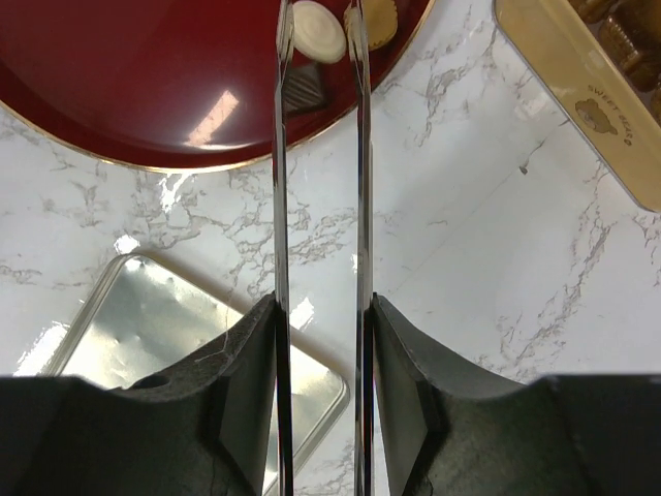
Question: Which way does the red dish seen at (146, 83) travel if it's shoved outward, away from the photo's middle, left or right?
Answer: Left

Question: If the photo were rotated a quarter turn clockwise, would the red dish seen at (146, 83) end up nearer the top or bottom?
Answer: Top

